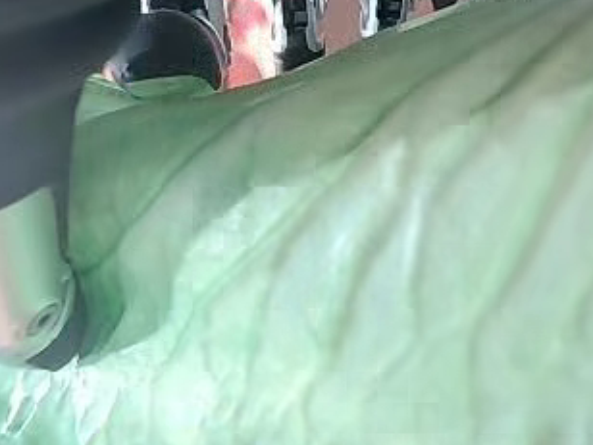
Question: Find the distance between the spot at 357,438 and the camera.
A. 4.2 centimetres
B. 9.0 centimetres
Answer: B

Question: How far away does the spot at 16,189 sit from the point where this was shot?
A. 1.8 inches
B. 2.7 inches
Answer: B

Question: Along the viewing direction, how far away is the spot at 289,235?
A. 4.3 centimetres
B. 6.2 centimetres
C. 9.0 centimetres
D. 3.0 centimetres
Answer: C

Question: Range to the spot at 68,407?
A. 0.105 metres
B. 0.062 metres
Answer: A

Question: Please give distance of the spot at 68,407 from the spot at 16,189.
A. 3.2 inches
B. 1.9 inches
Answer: B

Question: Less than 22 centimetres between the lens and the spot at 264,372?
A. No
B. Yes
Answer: B

